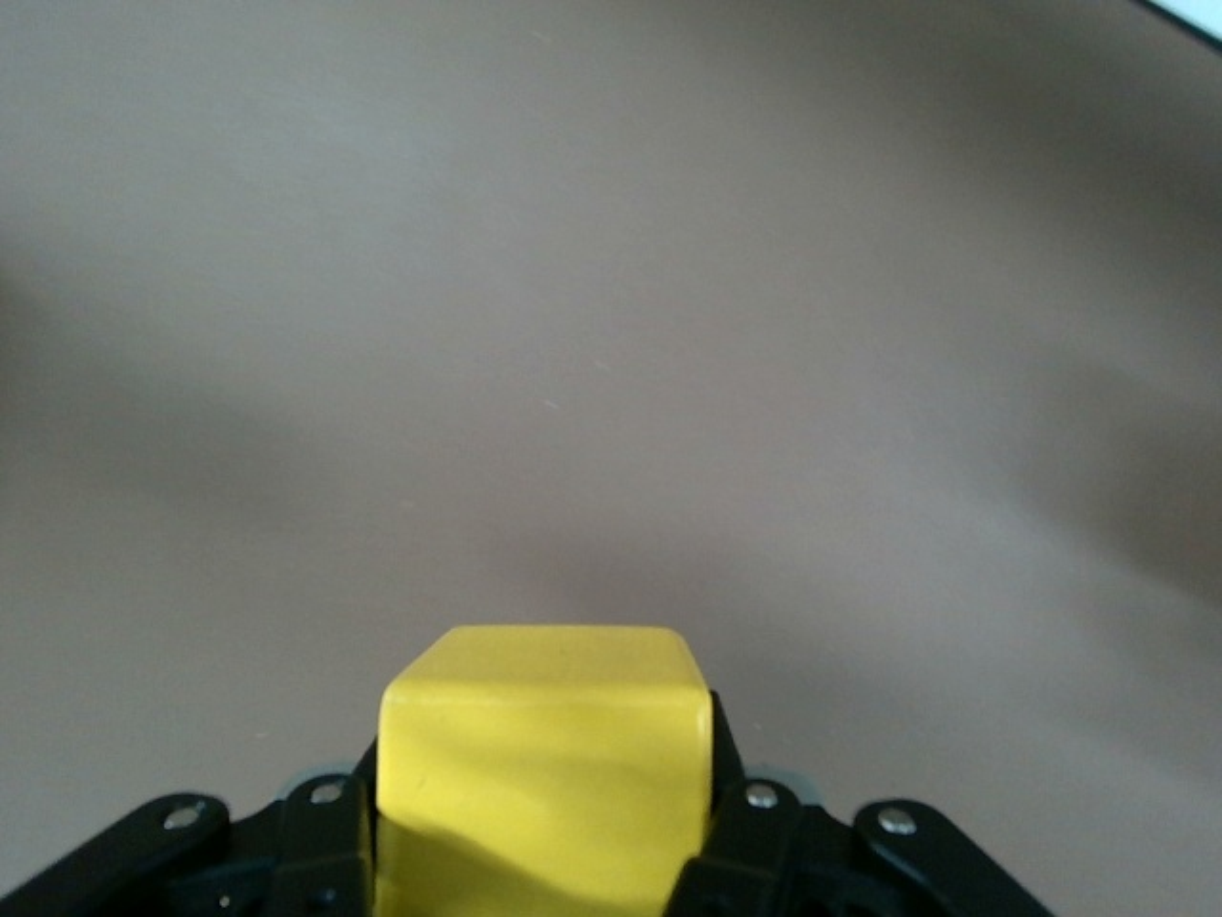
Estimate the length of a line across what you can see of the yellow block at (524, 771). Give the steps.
Physical size ≈ 4.9 cm
Opposite edges: (379, 771), (711, 771)
Size in pixels = 711 − 379 = 332 px
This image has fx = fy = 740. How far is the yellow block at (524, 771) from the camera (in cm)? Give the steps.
Distance = focal length × physical size / size in pixels = 740 × 4.9 / 332 = 10.9 cm
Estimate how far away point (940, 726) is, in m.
0.433
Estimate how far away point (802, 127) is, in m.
0.386
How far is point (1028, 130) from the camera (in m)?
0.391
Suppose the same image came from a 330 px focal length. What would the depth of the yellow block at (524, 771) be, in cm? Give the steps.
Distance = focal length × physical size / size in pixels = 330 × 4.9 / 332 = 4.9 cm
